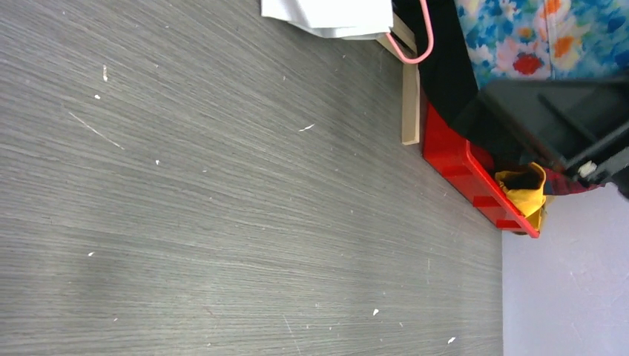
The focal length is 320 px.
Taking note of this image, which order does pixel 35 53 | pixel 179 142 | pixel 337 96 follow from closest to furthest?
pixel 35 53, pixel 179 142, pixel 337 96

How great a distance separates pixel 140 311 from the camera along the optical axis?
0.235m

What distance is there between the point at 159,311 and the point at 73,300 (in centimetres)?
5.6

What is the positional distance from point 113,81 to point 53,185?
7.1cm

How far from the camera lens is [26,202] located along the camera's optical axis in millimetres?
178

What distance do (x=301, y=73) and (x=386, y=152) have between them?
17.3 centimetres

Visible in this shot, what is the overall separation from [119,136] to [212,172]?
0.072 metres

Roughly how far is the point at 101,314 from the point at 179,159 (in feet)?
0.394

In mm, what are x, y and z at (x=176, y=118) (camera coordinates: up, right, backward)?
(44, -97, -226)

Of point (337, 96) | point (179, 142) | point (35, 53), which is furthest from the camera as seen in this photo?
point (337, 96)

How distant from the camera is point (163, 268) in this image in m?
0.242

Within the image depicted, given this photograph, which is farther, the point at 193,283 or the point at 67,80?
the point at 193,283

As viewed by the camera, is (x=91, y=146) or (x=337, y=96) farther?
(x=337, y=96)

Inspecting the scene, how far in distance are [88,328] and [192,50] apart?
0.204m

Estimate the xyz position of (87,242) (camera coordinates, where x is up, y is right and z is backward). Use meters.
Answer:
(-0.040, -0.146, -0.204)

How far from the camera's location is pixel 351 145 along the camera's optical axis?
0.371 meters

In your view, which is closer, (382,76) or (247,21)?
(247,21)

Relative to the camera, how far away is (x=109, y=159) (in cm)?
20.2

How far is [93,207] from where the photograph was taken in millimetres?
202

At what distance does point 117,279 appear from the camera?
0.222m

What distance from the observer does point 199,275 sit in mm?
251

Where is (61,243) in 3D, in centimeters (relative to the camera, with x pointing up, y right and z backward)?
(-3.9, -15.5, -19.4)

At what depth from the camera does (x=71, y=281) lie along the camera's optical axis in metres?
0.202
